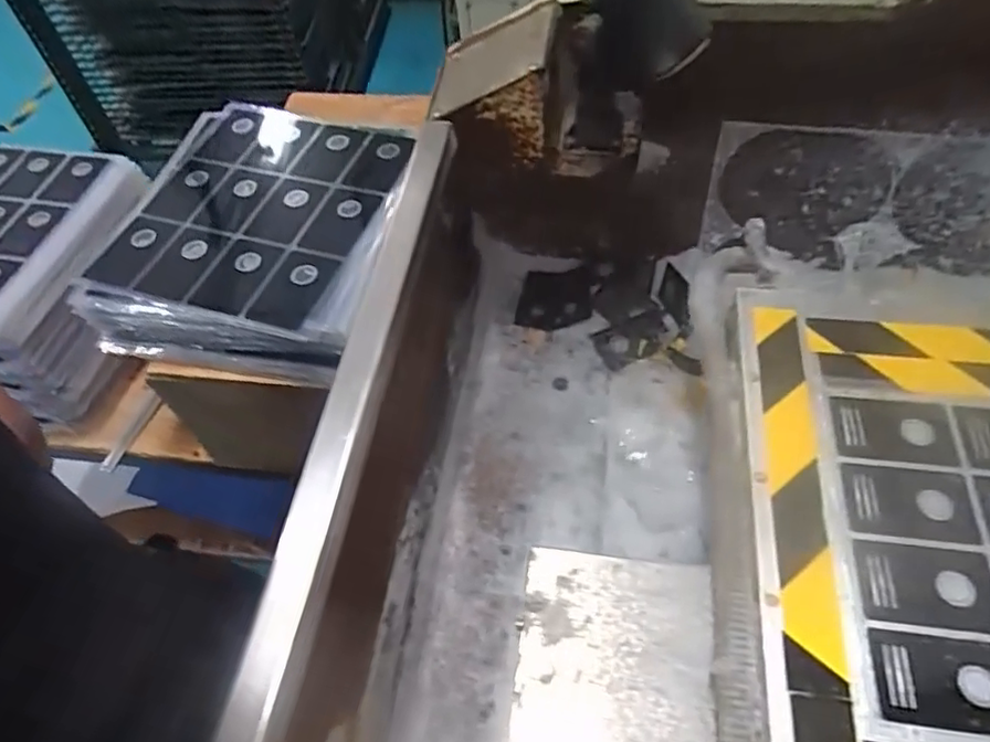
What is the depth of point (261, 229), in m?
0.702
